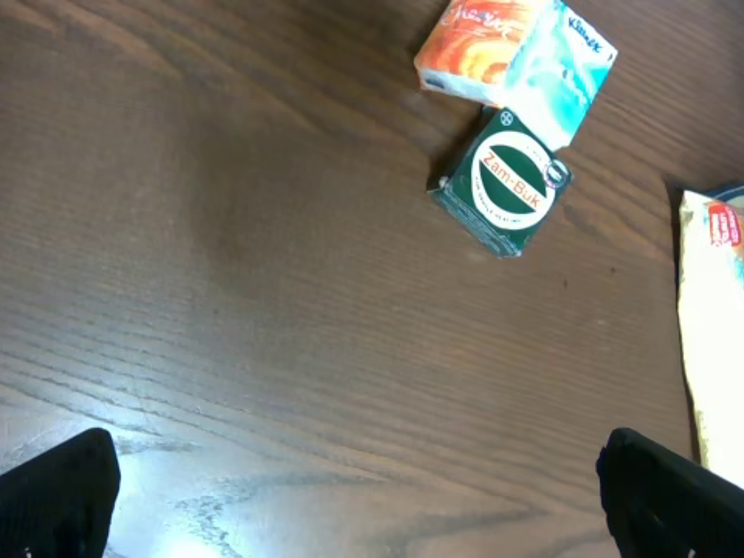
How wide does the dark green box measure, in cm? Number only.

6.1

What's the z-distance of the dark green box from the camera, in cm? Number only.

28.5

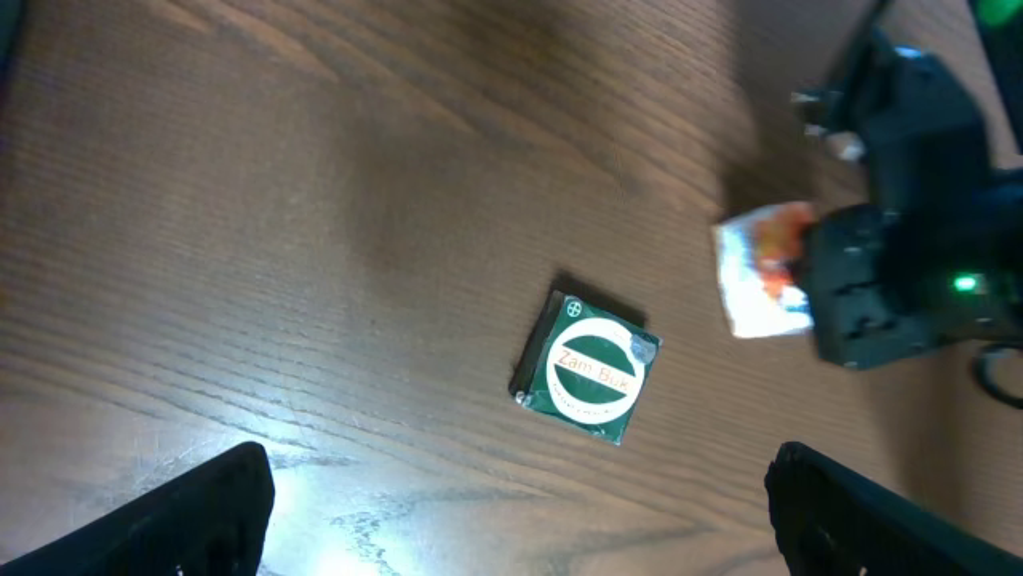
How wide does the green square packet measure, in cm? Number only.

6.5

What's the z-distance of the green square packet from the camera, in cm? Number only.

27.0

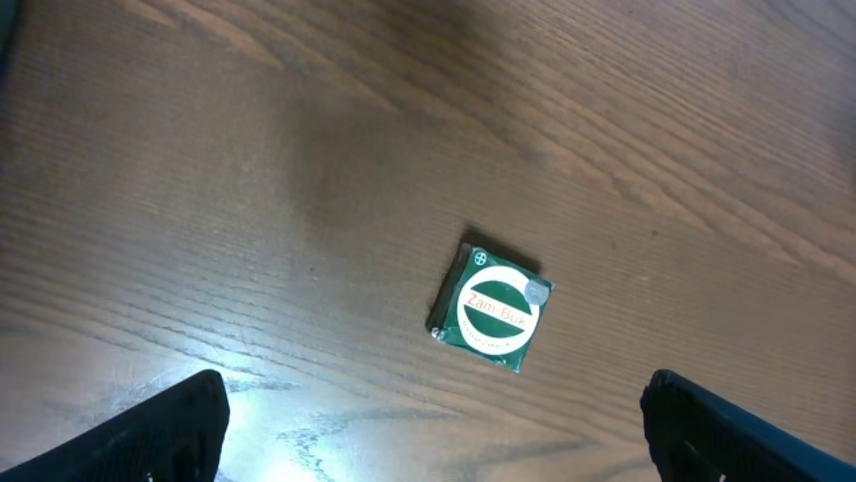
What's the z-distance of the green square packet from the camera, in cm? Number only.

26.9

